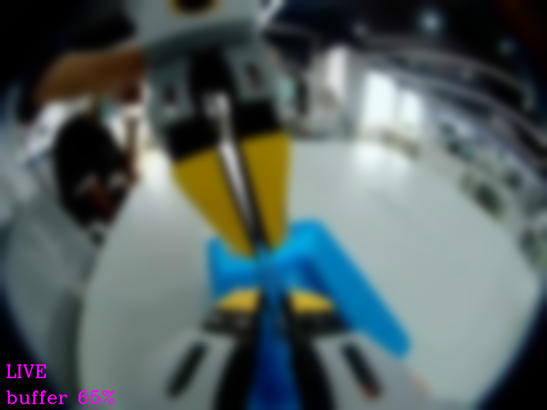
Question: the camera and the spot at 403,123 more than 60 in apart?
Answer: yep

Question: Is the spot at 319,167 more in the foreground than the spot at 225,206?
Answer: nope

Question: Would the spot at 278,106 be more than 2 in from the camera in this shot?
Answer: yep

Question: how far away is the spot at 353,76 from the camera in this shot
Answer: 116.1 in from the camera.

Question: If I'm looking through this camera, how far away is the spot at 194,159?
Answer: It's 2.5 in away.

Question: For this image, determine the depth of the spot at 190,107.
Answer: About 2.7 in.

